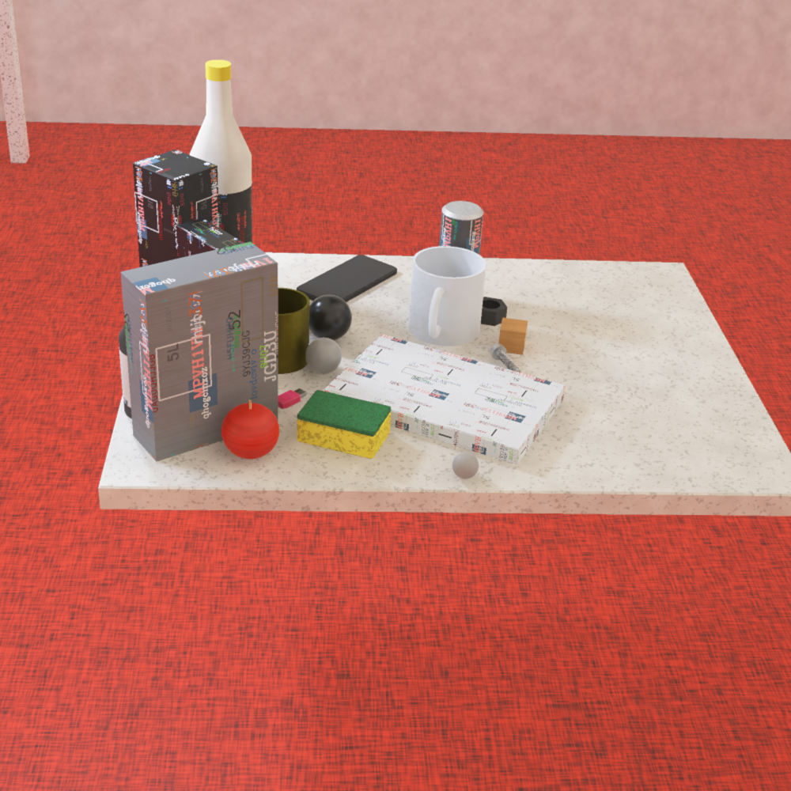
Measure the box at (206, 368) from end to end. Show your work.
Actual size ≈ 20.5 cm
Edge pixels: (198, 254), (212, 443)
Apparent size = √((212 − 198)² + (443 − 254)²) = 190 px
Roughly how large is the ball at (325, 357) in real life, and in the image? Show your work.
Actual size ≈ 4.1 cm
Edge pixels: (311, 343), (336, 368)
Apparent size = √((336 − 311)² + (368 − 343)²) = 35 px
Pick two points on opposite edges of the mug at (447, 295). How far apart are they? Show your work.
Actual size ≈ 8.9 cm
Edge pixels: (410, 292), (482, 299)
Apparent size = √((482 − 410)² + (299 − 292)²) = 72 px
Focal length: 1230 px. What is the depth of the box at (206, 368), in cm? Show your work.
Distance from the camera = focal length × actual size / apparent size = 1230 × 20.5 / 190 = 132.7 cm
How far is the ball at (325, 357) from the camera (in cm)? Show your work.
Distance from the camera = focal length × actual size / apparent size = 1230 × 4.1 / 35 = 144.1 cm
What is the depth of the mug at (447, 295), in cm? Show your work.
Distance from the camera = focal length × actual size / apparent size = 1230 × 8.9 / 72 = 152.0 cm
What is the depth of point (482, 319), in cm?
157.5
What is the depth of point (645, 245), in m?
3.31
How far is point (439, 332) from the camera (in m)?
1.51
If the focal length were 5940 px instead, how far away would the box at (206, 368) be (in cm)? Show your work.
Distance from the camera = focal length × actual size / apparent size = 5940 × 20.5 / 190 = 640.9 cm
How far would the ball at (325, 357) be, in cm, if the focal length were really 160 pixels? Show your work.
Distance from the camera = focal length × actual size / apparent size = 160 × 4.1 / 35 = 18.7 cm
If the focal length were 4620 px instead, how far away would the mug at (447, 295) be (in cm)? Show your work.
Distance from the camera = focal length × actual size / apparent size = 4620 × 8.9 / 72 = 571.1 cm
